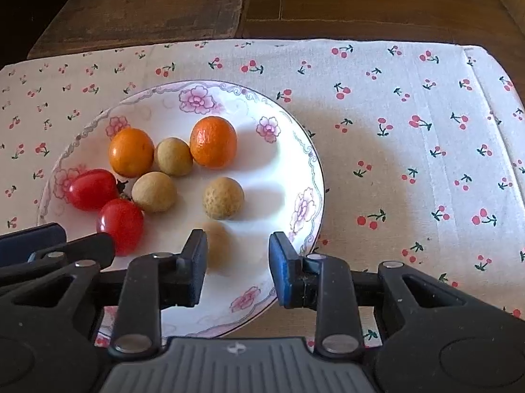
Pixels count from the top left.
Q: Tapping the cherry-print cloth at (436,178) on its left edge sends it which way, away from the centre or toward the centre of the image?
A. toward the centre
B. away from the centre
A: B.
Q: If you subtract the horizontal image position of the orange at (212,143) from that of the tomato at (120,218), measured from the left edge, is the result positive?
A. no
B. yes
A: A.
